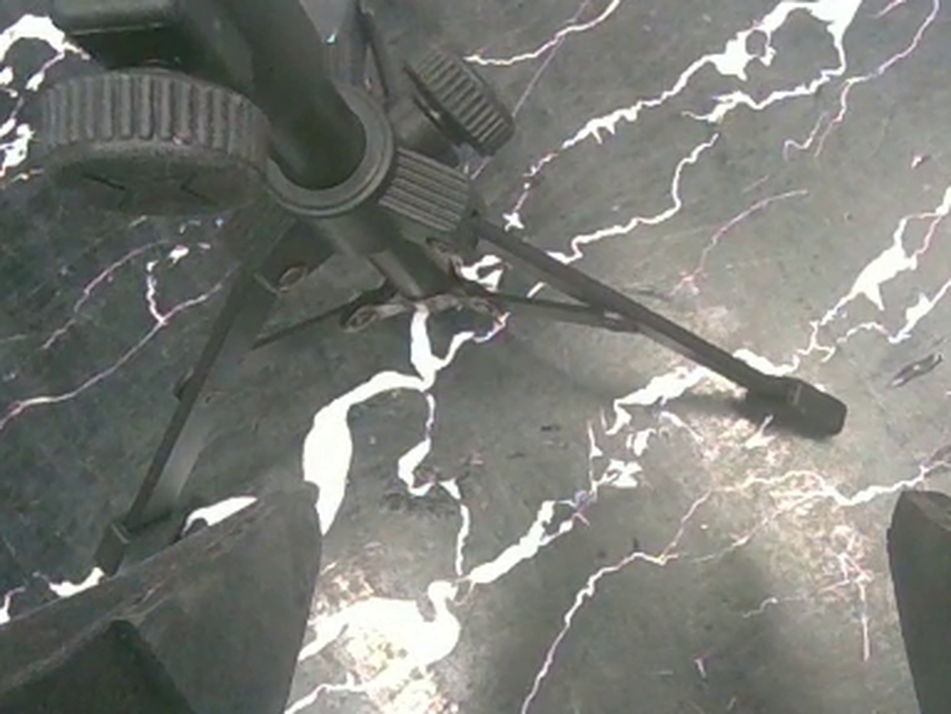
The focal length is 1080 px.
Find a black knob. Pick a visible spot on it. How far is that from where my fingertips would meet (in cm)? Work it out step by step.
Where the fingertips would meet: at (602, 513), depth ~ 14.9 cm
Black knob: at (152, 142), depth ~ 10.0 cm
Forward = object depth - fingertip depth = 10.0 - 14.9 = -4.9 cm
Right of the fingertips ~ -4.2 cm
Down from the fingertips ~ -4.1 cm
Total distance = sqrt(forward**2 + right**2 + down**2) = sqrt((-4.9)**2 + (-4.2)**2 + (-4.1)**2) = 7.6 cm
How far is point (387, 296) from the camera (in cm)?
25.0
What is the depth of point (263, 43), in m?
0.124
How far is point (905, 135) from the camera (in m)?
0.265
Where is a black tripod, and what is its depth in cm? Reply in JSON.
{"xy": [216, 117], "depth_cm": 10.4}
